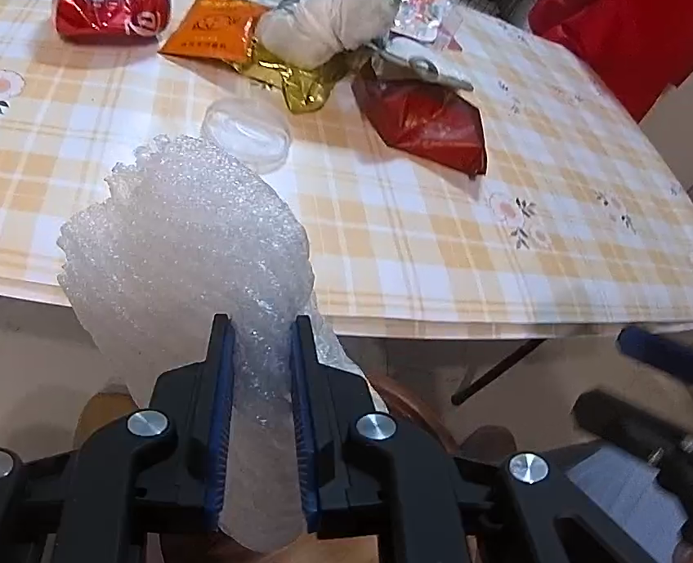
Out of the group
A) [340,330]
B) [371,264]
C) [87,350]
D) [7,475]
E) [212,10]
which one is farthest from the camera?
[87,350]

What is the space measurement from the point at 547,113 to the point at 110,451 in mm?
648

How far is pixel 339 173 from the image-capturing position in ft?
1.186

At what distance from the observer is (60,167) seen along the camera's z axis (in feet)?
0.870

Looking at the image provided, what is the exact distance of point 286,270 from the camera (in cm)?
13.5

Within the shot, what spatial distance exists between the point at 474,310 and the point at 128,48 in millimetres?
338

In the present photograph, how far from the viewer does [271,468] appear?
13.4 centimetres

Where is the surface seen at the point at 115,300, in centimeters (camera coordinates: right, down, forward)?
(-6.4, 0.7, 13.1)

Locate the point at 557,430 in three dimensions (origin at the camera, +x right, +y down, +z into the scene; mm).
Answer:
(449, 321, 963)

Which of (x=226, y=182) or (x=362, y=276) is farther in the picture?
(x=362, y=276)

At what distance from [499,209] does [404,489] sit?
38.2 cm

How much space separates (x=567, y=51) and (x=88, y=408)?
100.0 cm

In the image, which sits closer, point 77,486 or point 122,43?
point 77,486

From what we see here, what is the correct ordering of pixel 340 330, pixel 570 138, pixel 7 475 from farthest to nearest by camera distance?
1. pixel 570 138
2. pixel 340 330
3. pixel 7 475

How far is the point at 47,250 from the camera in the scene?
0.774ft

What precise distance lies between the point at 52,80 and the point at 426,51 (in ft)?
1.197

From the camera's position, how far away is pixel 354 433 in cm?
8.1

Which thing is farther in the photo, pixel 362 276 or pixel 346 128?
pixel 346 128

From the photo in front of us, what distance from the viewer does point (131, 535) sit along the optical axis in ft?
0.186

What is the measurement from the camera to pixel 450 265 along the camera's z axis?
14.02 inches

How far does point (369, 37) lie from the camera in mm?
365

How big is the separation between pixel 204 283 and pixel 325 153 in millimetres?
260

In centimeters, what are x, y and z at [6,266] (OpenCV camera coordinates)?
(-17.6, -0.2, 22.1)
